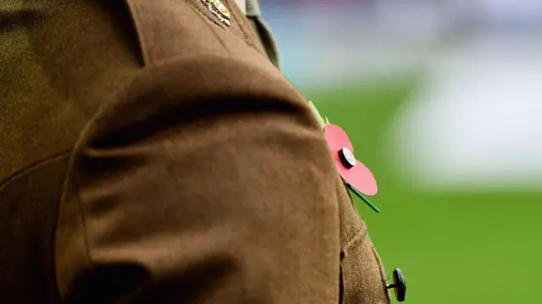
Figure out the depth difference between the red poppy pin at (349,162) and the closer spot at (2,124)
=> roughly 13.3cm
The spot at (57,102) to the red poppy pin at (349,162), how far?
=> roughly 22.3cm
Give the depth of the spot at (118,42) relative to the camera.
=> roughly 52.9cm
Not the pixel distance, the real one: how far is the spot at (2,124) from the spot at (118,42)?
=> roughly 7.9cm
